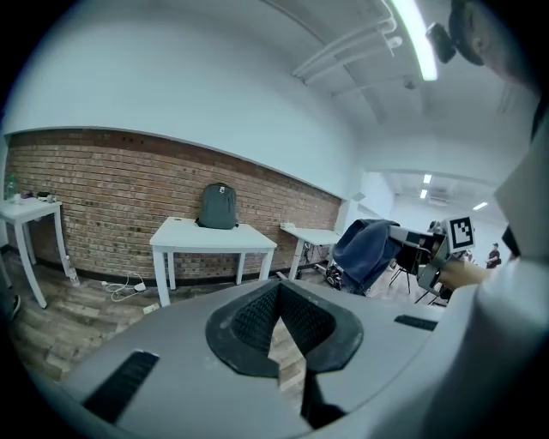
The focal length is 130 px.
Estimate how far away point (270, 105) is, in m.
1.119
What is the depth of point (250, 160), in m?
1.199
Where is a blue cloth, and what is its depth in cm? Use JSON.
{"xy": [364, 250], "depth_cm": 25.1}
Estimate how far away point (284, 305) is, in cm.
9.6
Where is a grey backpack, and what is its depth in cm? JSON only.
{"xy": [218, 211], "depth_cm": 97.7}
